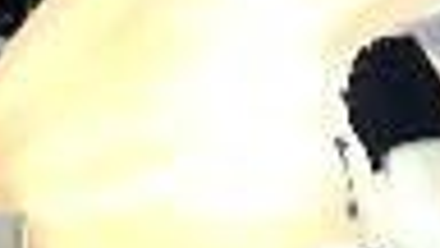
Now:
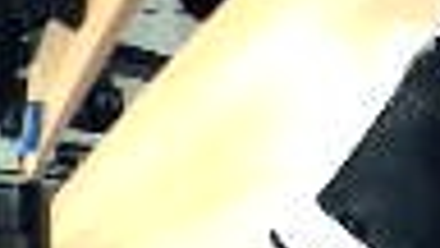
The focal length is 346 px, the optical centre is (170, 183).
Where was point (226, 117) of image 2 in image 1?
out of view
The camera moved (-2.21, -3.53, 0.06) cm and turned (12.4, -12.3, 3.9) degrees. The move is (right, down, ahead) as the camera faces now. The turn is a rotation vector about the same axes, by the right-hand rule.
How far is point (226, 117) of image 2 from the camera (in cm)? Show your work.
In image 1: out of view, so can't triangulate
Depth ≈ 29.9 cm
